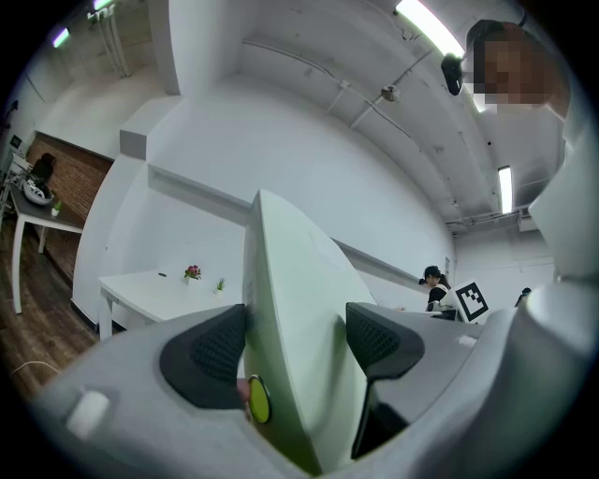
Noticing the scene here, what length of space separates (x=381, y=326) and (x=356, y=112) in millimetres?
2310

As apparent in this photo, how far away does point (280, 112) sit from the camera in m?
1.278

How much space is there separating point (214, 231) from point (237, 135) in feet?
2.972

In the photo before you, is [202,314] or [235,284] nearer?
[202,314]

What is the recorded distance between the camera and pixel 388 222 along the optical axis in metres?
1.651

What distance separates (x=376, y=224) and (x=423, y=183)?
181.5 centimetres

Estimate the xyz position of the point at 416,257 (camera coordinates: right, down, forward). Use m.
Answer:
(1.849, 0.317, 1.847)

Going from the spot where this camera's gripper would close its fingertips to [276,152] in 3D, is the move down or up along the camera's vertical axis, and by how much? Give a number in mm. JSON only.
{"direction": "up", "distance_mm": 844}

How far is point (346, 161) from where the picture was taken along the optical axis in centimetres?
151.5

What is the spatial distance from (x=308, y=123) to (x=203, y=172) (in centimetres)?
127.5

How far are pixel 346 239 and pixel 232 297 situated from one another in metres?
1.149

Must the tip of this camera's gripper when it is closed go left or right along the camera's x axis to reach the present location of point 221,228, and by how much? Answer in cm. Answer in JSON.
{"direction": "left", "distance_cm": 66.3}

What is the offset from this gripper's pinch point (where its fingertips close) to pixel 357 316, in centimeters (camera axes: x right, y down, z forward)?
(2.7, -0.6, -3.6)

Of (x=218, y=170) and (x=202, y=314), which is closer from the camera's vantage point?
(x=202, y=314)

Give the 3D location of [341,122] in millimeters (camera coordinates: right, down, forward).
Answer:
(581, -1632, 1618)

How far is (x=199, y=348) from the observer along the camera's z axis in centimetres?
4.1

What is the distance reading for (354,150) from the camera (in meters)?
1.605

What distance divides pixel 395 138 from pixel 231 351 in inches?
101.79

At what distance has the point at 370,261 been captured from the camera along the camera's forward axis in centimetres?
163.4

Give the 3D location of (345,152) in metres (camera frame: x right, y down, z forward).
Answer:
(0.563, -1.042, 1.536)

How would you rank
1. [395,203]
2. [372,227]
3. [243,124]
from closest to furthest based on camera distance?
[243,124], [372,227], [395,203]

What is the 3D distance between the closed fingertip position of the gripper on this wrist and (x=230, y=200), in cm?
123.9

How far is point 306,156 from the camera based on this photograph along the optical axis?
130.7 cm

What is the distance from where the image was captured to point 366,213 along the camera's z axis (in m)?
1.500

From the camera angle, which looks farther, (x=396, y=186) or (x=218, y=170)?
(x=396, y=186)

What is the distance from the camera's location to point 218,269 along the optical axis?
3.388ft

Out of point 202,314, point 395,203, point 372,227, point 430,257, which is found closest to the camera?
point 202,314
